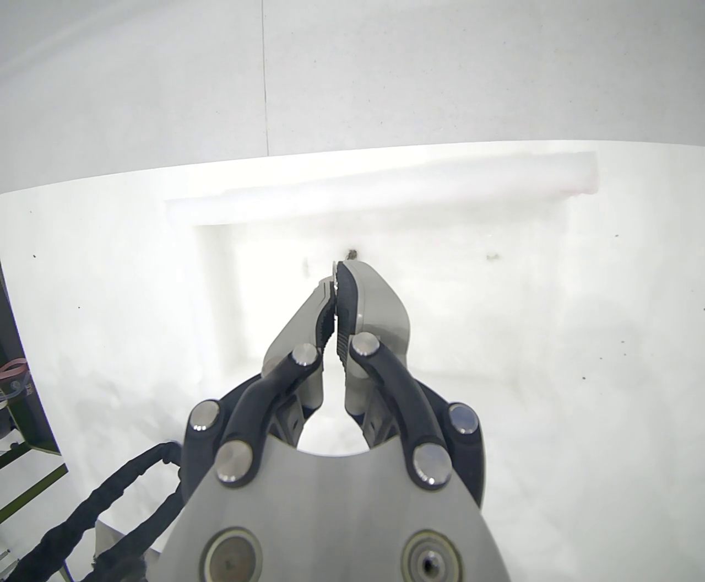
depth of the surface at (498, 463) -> 21.0 cm
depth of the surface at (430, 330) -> 18.8 cm
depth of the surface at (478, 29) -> 60.3 cm
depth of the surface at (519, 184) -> 12.6 cm
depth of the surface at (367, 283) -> 10.5 cm
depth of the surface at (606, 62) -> 54.5 cm
